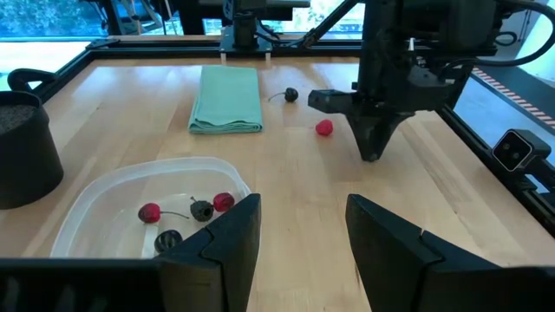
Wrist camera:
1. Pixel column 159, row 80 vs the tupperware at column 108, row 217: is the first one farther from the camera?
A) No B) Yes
B
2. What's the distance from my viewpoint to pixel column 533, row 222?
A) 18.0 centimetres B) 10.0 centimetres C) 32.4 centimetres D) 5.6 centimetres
C
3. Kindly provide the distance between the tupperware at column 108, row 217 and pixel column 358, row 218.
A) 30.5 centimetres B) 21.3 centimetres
A
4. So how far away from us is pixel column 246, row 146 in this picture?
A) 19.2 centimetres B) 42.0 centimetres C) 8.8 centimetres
B
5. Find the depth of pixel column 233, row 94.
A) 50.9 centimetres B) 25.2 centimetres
A
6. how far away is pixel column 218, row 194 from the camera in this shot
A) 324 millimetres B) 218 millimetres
A
